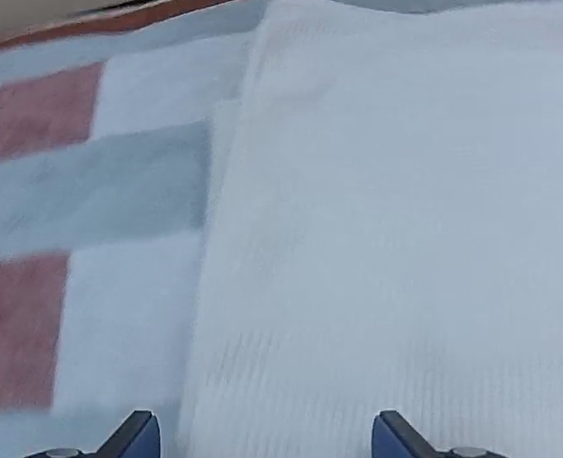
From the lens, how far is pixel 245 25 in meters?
0.32

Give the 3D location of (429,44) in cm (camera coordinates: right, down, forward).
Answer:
(6.3, -8.0, 25.1)

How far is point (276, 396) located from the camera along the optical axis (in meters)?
0.17

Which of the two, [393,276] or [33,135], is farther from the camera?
[33,135]

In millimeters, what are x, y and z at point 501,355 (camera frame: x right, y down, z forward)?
(66, 36, 173)

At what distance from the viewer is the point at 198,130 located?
0.27 metres

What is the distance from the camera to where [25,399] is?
0.20 meters

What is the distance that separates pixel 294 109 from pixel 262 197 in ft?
0.14

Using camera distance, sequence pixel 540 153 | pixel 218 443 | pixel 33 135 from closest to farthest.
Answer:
pixel 218 443, pixel 540 153, pixel 33 135

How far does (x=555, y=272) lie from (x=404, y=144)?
73 millimetres

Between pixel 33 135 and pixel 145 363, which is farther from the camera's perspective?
pixel 33 135

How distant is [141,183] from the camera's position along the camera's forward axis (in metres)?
0.25

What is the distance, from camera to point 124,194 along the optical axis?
0.25m

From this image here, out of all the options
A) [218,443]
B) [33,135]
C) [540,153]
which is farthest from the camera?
[33,135]

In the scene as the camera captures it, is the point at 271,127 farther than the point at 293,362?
Yes

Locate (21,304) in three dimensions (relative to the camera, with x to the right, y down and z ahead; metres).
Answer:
(-0.100, 0.027, 0.221)

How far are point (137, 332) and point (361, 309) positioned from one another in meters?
0.08

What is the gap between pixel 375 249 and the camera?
202 millimetres

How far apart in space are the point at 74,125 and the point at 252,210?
0.12 metres

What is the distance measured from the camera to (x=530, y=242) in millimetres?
197

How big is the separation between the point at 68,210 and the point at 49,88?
9.2 centimetres

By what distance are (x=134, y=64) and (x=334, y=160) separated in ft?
0.45

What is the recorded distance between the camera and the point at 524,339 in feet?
0.58
